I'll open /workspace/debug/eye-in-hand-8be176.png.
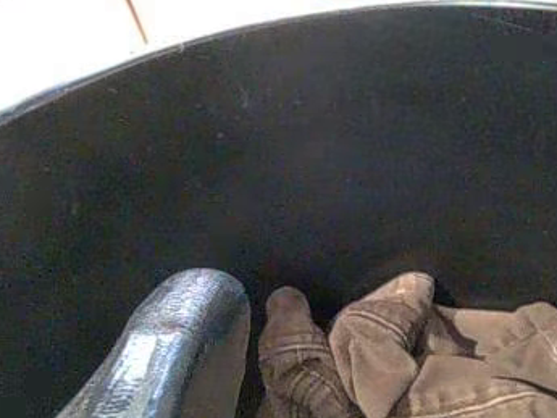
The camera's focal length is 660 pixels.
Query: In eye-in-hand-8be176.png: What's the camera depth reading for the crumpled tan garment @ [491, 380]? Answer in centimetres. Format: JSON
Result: {"value_cm": 26.4}
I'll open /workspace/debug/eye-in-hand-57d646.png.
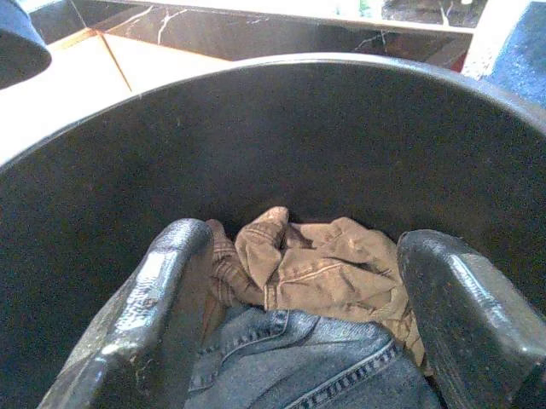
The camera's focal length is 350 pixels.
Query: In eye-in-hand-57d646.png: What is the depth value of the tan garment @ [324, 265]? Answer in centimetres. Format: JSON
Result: {"value_cm": 27.4}
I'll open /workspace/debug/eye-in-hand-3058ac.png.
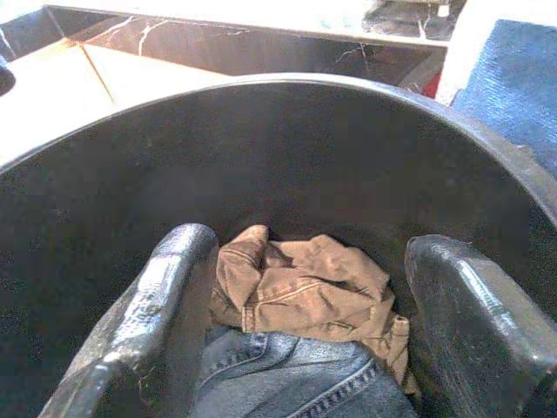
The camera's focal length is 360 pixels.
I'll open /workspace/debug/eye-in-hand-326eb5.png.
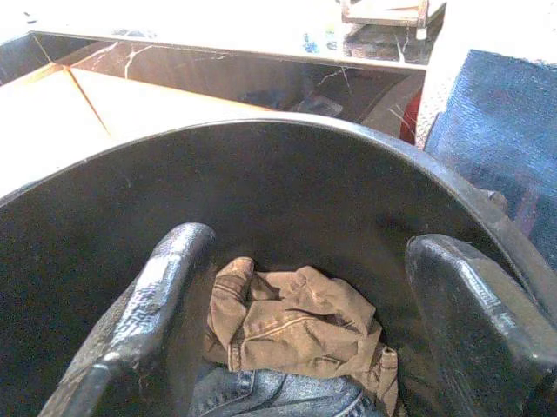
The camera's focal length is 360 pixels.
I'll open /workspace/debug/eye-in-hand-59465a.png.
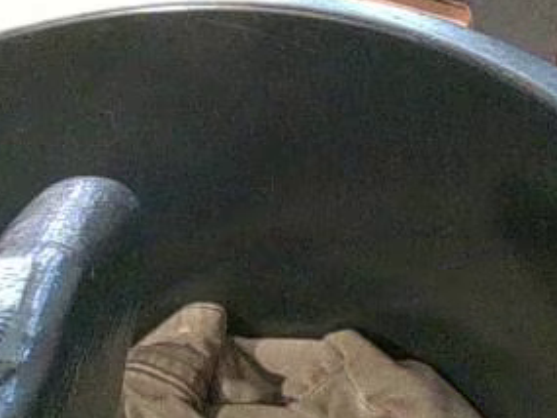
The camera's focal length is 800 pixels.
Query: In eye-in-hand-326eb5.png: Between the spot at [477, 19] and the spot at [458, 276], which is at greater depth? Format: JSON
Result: {"value": "spot at [477, 19]"}
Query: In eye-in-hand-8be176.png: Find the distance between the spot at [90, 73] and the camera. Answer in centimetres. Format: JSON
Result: {"value_cm": 25.6}
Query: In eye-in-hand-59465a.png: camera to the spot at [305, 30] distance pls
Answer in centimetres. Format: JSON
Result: {"value_cm": 21.6}
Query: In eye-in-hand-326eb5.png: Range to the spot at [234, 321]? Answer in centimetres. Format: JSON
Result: {"value_cm": 28.2}
